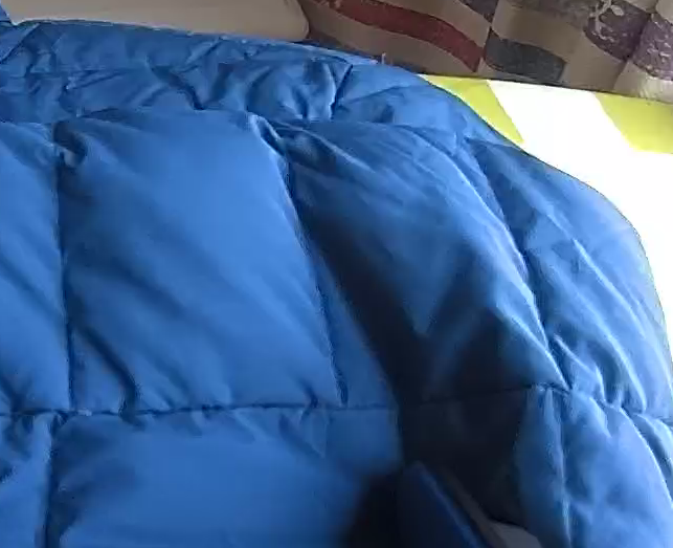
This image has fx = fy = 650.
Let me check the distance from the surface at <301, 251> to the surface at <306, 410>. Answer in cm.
3.2 centimetres
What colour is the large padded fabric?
Blue
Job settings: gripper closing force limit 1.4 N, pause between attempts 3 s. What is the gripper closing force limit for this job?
The gripper closing force limit is 1.4 N.
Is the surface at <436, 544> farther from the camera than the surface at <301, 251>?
No
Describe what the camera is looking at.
A puffy, quilted piece of fabric fills most of the view, with stitched seams dividing it into padded sections. Behind it on the right is a brightly lit, patterned flat surface, and patterned fabric hangs along the top. Part of a dark object, probably the gripper, shows at the bottom edge.
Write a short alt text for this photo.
A quilted blue padded cover spread out in front of patterned hanging fabric.
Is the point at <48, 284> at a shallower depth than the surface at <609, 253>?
Yes
